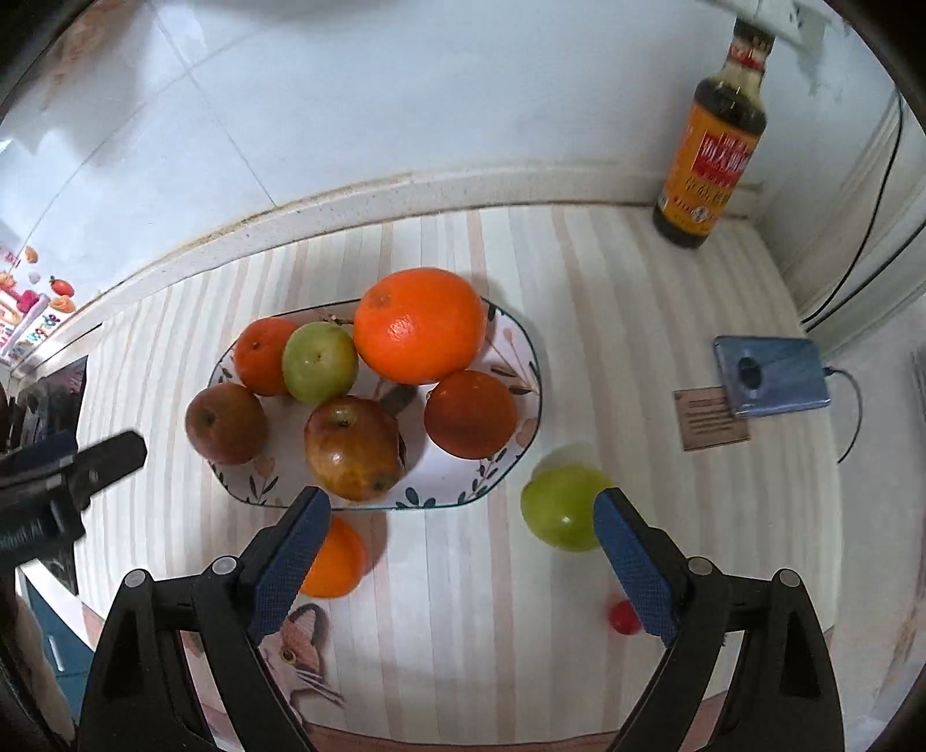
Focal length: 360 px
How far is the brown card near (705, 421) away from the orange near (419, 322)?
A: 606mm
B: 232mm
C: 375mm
B: 232mm
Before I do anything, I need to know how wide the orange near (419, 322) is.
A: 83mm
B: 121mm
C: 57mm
A: 83mm
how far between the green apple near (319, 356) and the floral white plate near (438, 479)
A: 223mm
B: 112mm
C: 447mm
B: 112mm
